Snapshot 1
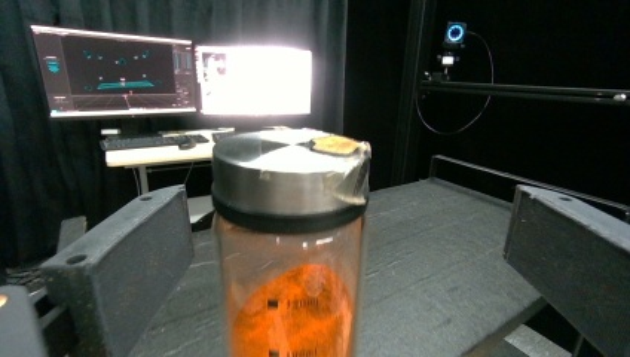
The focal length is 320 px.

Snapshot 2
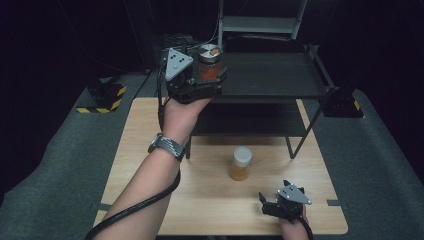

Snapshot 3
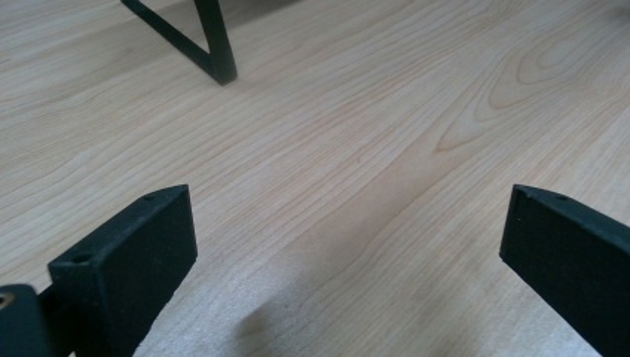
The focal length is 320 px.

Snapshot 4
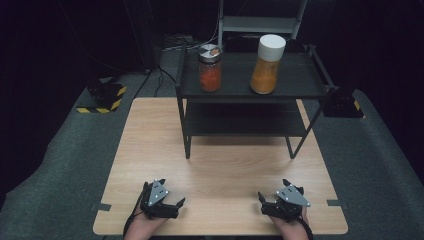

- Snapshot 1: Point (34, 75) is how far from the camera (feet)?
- 5.1 ft
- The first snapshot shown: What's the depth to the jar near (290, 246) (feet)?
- 0.3 ft
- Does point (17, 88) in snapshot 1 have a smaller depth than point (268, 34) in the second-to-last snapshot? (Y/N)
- N
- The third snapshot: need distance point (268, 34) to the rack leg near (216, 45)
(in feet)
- 0.3 ft
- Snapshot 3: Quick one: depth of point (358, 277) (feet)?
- 0.5 ft
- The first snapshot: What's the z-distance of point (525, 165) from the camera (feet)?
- 3.6 ft
